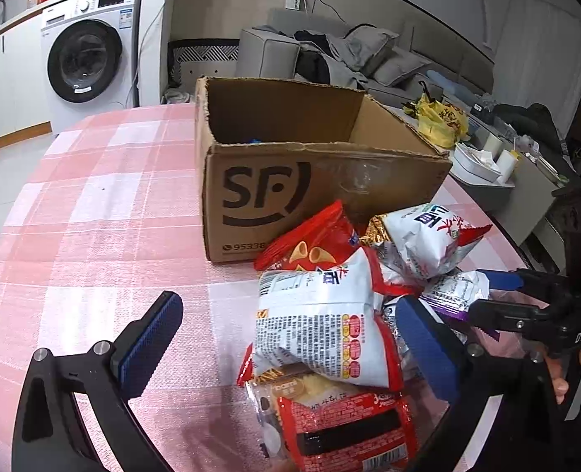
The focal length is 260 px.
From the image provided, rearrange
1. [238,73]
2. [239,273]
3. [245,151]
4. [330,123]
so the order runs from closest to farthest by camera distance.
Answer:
[245,151], [239,273], [330,123], [238,73]

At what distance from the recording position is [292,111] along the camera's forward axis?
1.108 ft

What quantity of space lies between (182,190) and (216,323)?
0.183m

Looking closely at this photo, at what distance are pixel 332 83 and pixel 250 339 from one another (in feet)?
5.987

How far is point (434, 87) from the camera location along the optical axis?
174.8cm

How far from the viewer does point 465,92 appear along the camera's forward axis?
7.135 feet

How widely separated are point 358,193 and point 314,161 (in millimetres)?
58

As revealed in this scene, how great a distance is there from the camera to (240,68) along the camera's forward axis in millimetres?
1916

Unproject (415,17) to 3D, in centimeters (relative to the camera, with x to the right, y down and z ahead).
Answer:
(144.8, -244.6, 185.8)

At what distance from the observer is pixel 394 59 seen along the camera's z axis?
1.693 meters

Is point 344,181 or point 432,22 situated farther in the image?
point 432,22

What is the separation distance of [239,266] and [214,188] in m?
0.099

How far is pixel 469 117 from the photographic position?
49.86 inches

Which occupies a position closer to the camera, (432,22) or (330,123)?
(330,123)

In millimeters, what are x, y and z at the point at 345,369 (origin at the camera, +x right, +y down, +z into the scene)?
(31, 77, 131)

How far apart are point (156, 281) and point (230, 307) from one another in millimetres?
74

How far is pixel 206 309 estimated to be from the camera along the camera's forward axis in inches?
8.23

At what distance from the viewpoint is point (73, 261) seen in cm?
19.7

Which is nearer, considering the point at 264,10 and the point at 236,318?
the point at 236,318

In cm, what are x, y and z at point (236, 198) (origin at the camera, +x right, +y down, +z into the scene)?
(-3.9, -2.7, 18.4)

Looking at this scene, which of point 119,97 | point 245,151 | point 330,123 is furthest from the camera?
point 119,97

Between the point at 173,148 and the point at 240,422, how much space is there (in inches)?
15.16

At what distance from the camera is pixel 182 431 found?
13.3 centimetres
